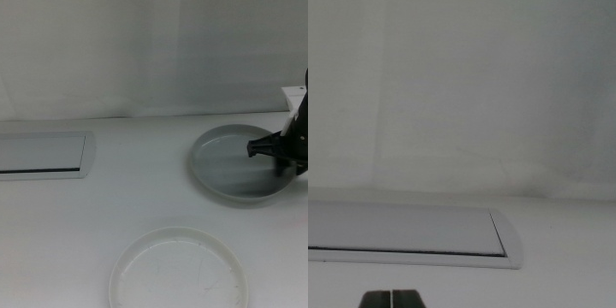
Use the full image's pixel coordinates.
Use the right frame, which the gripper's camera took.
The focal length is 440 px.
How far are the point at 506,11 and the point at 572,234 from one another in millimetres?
262

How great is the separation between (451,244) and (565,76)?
9.50 inches

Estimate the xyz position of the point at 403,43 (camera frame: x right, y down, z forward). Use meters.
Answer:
(-0.065, -0.124, 0.492)

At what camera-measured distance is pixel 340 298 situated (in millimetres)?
374

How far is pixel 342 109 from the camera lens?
1.707 feet

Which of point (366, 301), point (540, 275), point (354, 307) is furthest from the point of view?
point (540, 275)

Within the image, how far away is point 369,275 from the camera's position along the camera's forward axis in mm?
407

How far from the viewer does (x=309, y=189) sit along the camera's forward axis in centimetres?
55.2

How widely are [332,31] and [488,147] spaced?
236mm

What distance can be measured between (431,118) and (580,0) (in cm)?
20.9

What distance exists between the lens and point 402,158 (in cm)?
56.1

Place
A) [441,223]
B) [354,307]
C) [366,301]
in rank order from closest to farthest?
[366,301], [354,307], [441,223]

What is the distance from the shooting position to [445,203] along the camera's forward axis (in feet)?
1.833

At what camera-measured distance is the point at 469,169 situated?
0.584 m

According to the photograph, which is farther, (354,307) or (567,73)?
(567,73)

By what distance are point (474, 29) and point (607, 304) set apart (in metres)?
0.310

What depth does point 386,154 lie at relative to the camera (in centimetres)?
55.5

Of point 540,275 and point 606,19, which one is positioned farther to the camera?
point 606,19

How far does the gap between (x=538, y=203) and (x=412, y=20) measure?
0.278 meters

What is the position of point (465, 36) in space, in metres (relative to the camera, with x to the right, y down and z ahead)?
(0.003, -0.131, 0.500)

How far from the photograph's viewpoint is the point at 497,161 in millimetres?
585

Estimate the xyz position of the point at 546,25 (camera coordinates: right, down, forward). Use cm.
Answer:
(9.3, -14.3, 51.0)

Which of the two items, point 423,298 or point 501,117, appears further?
point 501,117
